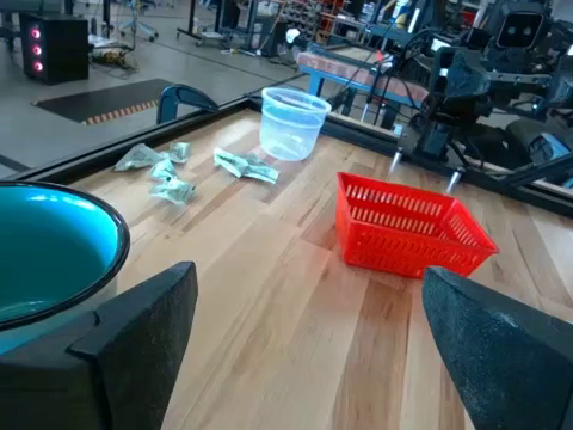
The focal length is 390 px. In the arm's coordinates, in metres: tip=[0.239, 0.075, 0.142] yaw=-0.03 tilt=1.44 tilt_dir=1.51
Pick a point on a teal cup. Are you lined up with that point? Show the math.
Teal cup: pixel (13, 246)
Where the gripper would land if it went straight down: below the image
Gap right in the image ~ -0.155 m
Gap up in the image ~ 0.106 m
Image right, in the arm's axes = (cos(yaw), sin(yaw)) = (cos(-0.03), sin(-0.03)) = (1.000, -0.030)
Image up, in the arm's axes = (-sin(yaw), cos(yaw)) = (0.030, 1.000)
Move = gap right * image right + gap up * image up = -0.155 * (1.000, -0.030) + 0.106 * (0.030, 1.000) = (-0.152, 0.111) m
Target = tip + move = (0.239, 0.075) + (-0.152, 0.111) = (0.087, 0.186) m
Distance to move = sqrt((-0.152)**2 + 0.111**2) = 0.188 m
Lined up (within 0.02 m)? 0.188 >= 0.02, so no
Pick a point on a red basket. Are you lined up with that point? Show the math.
Red basket: pixel (393, 240)
Where the gripper would land if it went straight down: below the image
Gap right in the image ~ 0.118 m
Gap up in the image ~ 0.227 m
Image right, in the arm's axes = (cos(yaw), sin(yaw)) = (cos(-0.03), sin(-0.03)) = (1.000, -0.030)
Image up, in the arm's axes = (-sin(yaw), cos(yaw)) = (0.030, 1.000)
Move = gap right * image right + gap up * image up = 0.118 * (1.000, -0.030) + 0.227 * (0.030, 1.000) = (0.125, 0.223) m
Target = tip + move = (0.239, 0.075) + (0.125, 0.223) = (0.364, 0.298) m
Distance to move = sqrt(0.125**2 + 0.223**2) = 0.256 m
Lined up (within 0.02 m)? 0.256 >= 0.02, so no
